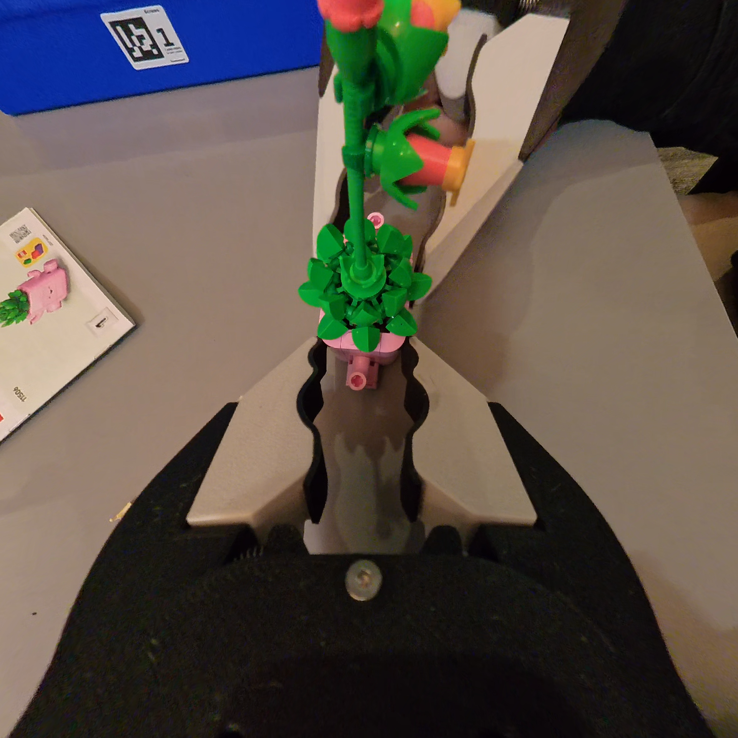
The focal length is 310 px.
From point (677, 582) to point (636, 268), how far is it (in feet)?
0.521

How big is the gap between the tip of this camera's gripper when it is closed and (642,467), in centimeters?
14.5

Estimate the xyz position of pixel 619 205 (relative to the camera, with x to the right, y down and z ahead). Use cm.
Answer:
(15.6, -10.2, 19.3)

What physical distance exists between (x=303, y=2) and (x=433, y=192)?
0.152 m

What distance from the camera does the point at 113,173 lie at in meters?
0.220

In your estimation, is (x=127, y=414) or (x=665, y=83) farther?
(x=665, y=83)

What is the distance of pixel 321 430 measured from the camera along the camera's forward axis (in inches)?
6.38

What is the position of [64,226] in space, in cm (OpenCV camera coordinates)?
(-20.5, -9.6, 20.9)

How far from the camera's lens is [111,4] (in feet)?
0.629

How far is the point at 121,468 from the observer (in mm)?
161

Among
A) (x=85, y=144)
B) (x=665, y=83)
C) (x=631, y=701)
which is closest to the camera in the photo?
(x=631, y=701)

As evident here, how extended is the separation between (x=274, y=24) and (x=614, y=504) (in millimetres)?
356

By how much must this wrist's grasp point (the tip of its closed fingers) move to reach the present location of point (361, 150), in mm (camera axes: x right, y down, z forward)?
(-2, -32, -88)

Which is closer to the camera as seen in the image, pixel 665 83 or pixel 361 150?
pixel 361 150

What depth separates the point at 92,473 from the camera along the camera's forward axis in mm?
161

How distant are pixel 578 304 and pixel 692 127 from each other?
0.176m

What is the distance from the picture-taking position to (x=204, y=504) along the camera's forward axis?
0.065 metres

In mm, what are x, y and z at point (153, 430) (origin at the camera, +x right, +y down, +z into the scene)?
(-116, 33, 166)

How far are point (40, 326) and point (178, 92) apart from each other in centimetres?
20.5

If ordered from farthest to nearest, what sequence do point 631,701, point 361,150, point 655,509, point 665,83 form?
1. point 665,83
2. point 655,509
3. point 361,150
4. point 631,701

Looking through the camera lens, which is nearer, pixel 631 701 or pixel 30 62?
pixel 631 701

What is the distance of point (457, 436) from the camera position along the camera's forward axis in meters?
0.082

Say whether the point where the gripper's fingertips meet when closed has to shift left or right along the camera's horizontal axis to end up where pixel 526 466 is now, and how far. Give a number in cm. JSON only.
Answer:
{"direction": "right", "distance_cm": 3.8}

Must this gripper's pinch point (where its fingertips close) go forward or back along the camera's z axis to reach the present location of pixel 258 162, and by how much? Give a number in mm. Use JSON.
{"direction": "forward", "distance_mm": 65}

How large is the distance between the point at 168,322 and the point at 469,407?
17.9 cm

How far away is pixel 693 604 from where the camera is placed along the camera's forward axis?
0.132m

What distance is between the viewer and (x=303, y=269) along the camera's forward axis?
191 millimetres
